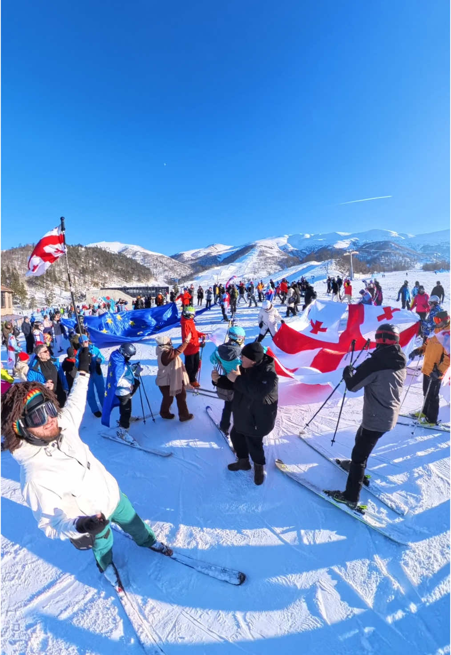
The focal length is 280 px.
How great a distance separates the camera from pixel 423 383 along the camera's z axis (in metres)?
4.53

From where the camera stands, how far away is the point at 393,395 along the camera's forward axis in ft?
8.91

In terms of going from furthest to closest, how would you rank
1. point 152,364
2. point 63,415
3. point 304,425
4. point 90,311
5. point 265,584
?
1. point 90,311
2. point 152,364
3. point 304,425
4. point 265,584
5. point 63,415

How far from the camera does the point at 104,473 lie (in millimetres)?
2182

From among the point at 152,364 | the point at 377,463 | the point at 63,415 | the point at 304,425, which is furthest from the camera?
the point at 152,364

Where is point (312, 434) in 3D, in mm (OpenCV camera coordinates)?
(1336, 1655, 4305)

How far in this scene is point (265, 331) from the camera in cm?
859

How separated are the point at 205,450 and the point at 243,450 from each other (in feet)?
2.57

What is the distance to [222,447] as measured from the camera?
4.12m

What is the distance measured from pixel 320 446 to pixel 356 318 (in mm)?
4059

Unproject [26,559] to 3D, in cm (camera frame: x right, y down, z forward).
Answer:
(-190, 222, 267)

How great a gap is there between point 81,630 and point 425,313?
1175 cm

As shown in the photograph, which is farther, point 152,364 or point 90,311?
point 90,311

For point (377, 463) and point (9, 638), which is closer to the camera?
point (9, 638)

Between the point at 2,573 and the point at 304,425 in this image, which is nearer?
the point at 2,573

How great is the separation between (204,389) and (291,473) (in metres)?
2.93

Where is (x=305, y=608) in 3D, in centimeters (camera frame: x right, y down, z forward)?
(62, 219, 217)

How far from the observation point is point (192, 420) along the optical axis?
4867 mm

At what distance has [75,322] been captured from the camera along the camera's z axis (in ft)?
35.6

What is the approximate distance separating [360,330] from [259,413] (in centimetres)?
485

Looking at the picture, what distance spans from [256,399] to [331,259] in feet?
267

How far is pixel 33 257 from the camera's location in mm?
6621

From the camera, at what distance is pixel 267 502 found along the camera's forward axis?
3.11 meters
